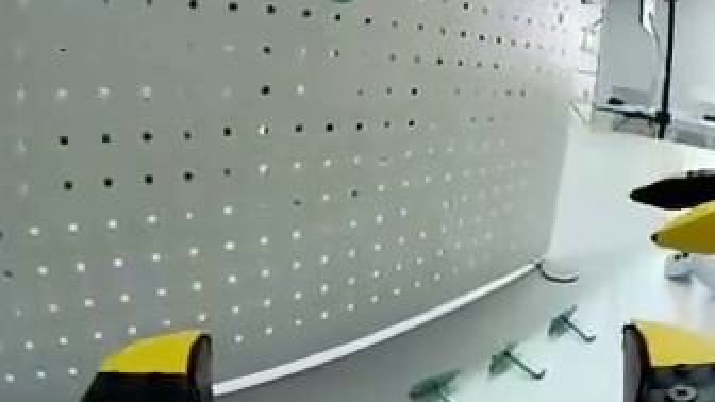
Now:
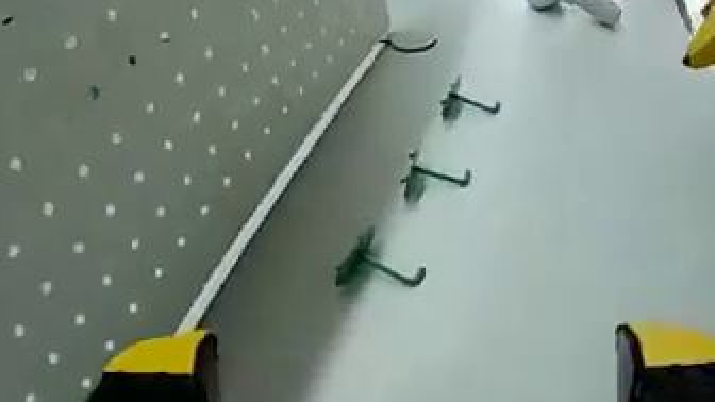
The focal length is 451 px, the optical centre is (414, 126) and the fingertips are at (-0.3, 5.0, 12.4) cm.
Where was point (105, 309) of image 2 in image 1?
[222, 326]
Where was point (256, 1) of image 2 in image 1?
[449, 195]
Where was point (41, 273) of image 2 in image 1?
[199, 276]
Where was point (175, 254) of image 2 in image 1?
[289, 326]
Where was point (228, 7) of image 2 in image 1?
[428, 190]
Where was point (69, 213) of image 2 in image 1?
[239, 257]
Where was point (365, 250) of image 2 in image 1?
[441, 385]
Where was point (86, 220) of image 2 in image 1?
[246, 268]
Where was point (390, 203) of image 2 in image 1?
[477, 367]
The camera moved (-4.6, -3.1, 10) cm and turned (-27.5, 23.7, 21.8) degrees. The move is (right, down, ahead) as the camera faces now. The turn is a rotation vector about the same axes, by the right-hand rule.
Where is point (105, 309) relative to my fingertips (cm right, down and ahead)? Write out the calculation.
In image 1: (222, 326)
Lens distortion: too large to triangulate
Depth by eye ≈ 17.3 cm
Right of the camera ≈ -15.5 cm
Down from the camera ≈ 9.2 cm
From the fingertips = (right, down, depth) - fingertips = (-15.5, 9.2, 17.3) - (-0.3, 5.0, 12.4) = (-15.2, 4.2, 4.9) cm
Would the fingertips close on that exact spot? no
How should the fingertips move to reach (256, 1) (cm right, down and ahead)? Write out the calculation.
In image 1: (449, 195)
Lens distortion: too large to triangulate
Depth by eye ≈ 27.6 cm
Right of the camera ≈ -10.4 cm
Down from the camera ≈ -8.3 cm
From the fingertips = (right, down, depth) - fingertips = (-10.4, -8.3, 27.6) - (-0.3, 5.0, 12.4) = (-10.1, -13.3, 15.2) cm
Would the fingertips close on that exact spot? no
